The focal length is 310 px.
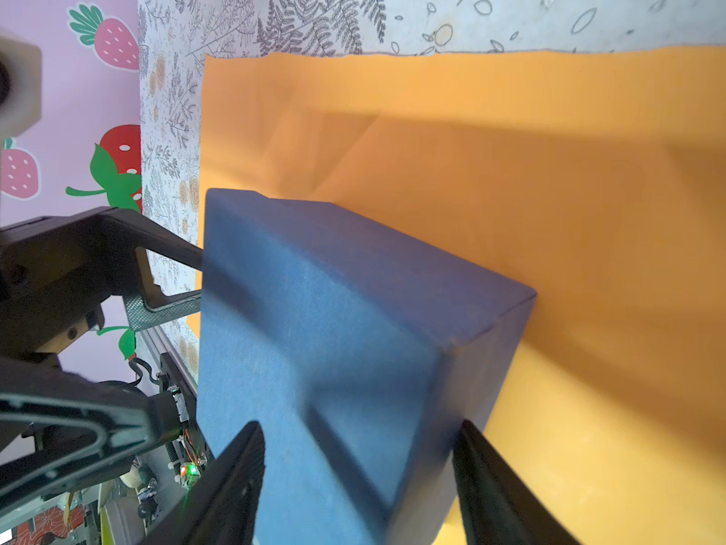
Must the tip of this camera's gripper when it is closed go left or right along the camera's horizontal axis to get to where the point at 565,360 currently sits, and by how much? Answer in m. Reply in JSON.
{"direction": "right", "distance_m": 0.077}

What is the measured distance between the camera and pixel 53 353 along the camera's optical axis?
0.139 m

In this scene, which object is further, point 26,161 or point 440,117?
point 26,161

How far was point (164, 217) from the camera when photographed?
0.439 metres

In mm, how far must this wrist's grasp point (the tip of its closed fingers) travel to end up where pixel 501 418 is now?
73

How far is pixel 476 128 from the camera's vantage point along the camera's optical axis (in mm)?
128

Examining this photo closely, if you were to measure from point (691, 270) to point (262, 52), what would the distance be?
0.271 meters

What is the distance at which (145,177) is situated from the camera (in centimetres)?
49.2

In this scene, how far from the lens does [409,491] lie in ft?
0.256

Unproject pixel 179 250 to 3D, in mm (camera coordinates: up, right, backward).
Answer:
(11, -99, -163)

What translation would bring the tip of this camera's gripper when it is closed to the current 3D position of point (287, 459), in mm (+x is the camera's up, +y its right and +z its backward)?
(-15, -25, -16)

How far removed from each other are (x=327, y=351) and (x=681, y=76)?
4.96 inches

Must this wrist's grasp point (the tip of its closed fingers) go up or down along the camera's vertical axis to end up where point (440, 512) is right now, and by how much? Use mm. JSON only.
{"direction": "down", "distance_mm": 34}

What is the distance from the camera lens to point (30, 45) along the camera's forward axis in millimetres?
106

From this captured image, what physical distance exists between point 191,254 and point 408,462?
14.7 centimetres

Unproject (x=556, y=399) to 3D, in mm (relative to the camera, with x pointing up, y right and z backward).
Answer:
(-45, 74, -118)

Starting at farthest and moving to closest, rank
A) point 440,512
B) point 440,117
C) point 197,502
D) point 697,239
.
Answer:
point 440,117 → point 440,512 → point 697,239 → point 197,502

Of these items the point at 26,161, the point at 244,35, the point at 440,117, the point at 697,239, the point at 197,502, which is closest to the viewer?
the point at 197,502

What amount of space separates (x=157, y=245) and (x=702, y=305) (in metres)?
0.222

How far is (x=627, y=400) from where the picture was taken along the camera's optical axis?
104 millimetres

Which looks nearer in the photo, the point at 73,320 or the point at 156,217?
the point at 73,320

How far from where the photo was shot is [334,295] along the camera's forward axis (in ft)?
0.285

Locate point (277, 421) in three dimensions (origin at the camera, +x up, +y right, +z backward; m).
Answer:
(-0.052, -0.032, -0.114)

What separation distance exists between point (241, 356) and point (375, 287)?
79 mm

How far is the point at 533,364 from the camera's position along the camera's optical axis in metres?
0.122

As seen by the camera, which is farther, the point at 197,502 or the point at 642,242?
the point at 642,242

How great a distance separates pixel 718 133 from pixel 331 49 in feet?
0.577
